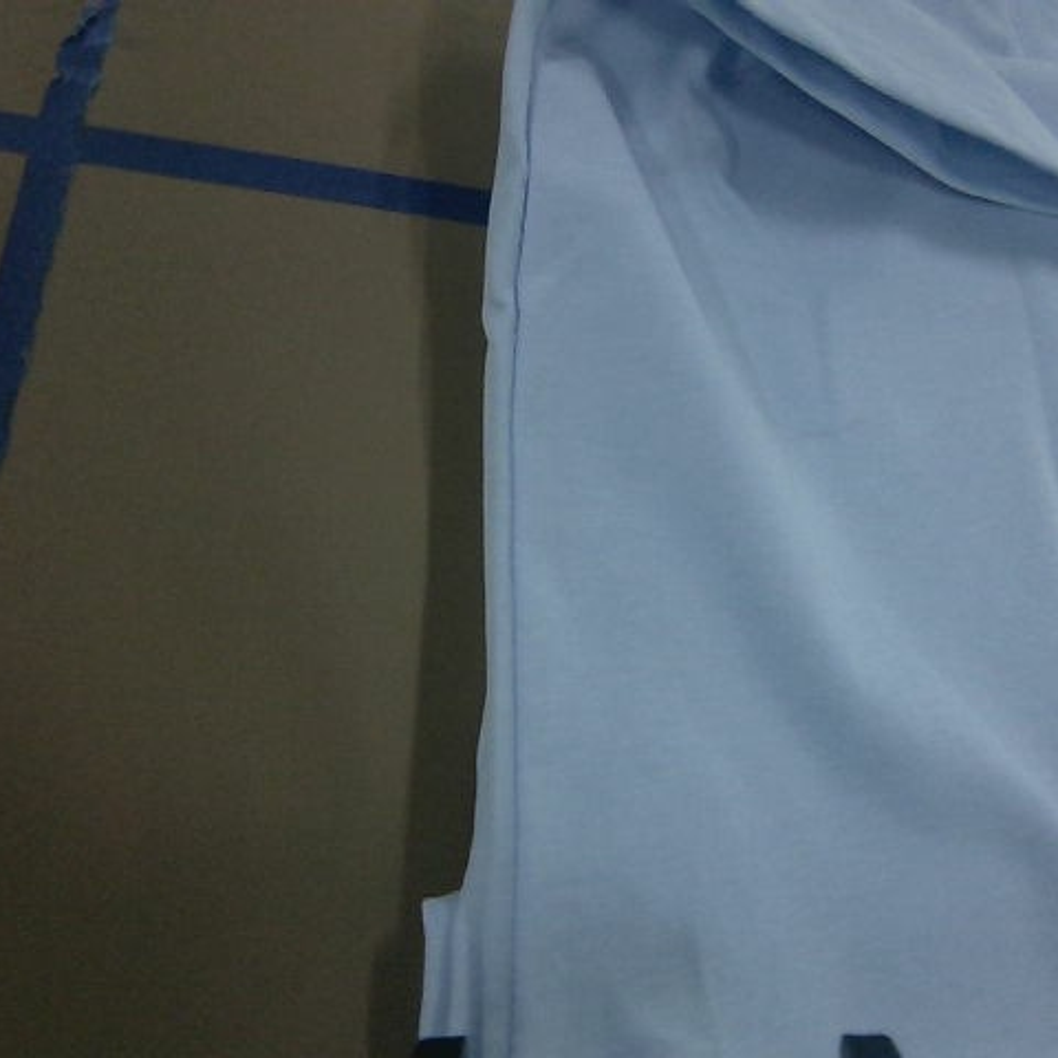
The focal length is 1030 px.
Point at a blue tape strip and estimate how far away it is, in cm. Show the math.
Pixel: (113, 148)
Edges: (82, 143), (487, 208)
Apparent span = √((487 − 82)² + (208 − 143)²) = 410 px
True span ≈ 8.9 cm
Depth = focal length × true span ÷ apparent span = 1030 × 8.9 ÷ 410 = 22.4 cm
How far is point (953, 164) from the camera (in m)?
0.268
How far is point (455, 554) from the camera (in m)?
0.210
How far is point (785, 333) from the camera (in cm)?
24.4
